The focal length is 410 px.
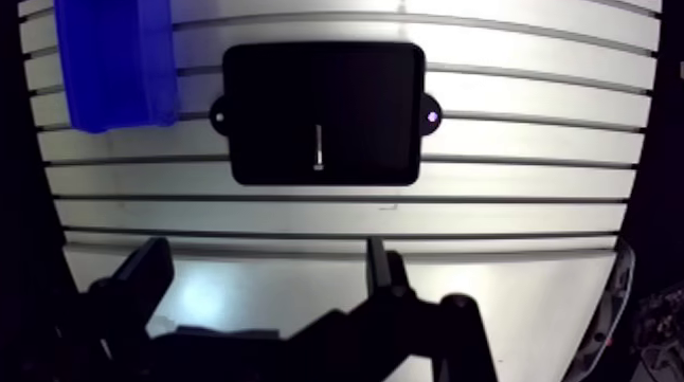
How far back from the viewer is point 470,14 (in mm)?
369

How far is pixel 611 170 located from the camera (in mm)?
435

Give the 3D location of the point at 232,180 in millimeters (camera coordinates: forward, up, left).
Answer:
(452, 12, 125)

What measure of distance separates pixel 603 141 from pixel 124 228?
0.62 metres

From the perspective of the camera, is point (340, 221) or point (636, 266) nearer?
point (340, 221)

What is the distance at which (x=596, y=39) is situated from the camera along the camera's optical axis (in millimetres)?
375

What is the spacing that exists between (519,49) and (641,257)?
1830mm

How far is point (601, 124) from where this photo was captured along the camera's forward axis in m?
0.42

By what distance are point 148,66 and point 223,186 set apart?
17.0 centimetres

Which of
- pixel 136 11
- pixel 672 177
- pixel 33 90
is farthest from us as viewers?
pixel 672 177

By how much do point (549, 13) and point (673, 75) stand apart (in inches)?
59.25

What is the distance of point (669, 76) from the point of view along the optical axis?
124.3cm

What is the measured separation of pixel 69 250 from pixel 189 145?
265 mm

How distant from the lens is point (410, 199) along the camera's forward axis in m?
0.46

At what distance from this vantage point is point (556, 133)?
0.42 metres

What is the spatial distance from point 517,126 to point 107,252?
54.0 cm

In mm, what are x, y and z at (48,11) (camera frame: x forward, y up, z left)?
(366, 225, 361)

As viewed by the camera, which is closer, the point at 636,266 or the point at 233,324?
the point at 233,324

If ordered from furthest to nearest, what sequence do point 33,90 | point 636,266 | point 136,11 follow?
point 636,266 → point 33,90 → point 136,11

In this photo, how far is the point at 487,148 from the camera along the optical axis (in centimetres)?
42.9

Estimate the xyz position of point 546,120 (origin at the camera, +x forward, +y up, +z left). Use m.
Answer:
(0.418, 0.082, -0.234)

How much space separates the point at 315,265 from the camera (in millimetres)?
485
